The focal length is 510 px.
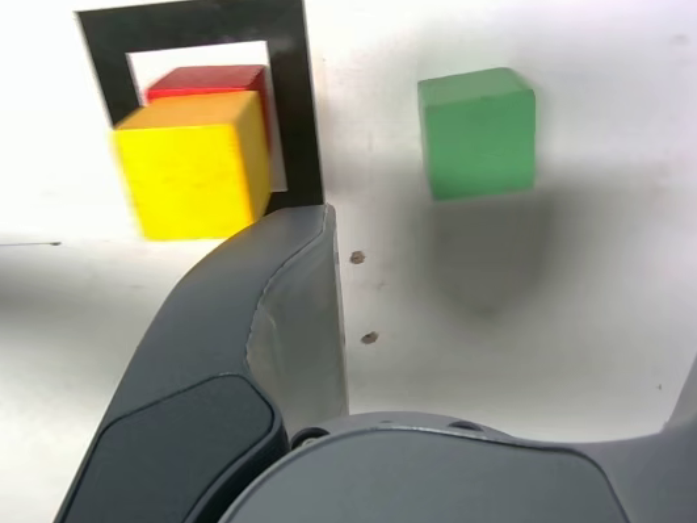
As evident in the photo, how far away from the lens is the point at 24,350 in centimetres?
31.6

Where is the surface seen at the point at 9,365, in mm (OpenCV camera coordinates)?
(-221, 68, 324)

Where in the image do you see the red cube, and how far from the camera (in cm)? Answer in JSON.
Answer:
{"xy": [210, 78], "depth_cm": 20.3}

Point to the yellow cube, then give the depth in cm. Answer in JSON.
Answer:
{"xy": [193, 162], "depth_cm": 16.1}

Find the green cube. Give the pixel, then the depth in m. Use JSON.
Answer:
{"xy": [479, 134], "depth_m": 0.197}

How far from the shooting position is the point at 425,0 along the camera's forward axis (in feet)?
0.68

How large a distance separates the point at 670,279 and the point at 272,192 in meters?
0.21

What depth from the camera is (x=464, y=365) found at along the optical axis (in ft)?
1.02

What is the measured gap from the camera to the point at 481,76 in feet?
0.70

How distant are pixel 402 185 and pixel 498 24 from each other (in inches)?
3.17

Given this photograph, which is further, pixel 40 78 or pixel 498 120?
pixel 40 78

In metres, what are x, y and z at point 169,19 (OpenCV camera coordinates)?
(-0.076, -0.102, 0.212)

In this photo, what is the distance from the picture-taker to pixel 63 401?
34.0 cm

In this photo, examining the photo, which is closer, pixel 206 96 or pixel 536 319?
pixel 206 96

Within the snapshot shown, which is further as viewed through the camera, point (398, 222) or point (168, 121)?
point (398, 222)

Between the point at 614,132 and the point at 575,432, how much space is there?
0.669 feet

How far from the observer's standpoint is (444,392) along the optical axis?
324 mm

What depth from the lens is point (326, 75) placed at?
0.733ft

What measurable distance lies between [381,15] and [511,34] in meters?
0.06

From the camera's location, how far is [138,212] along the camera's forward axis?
17.0 centimetres
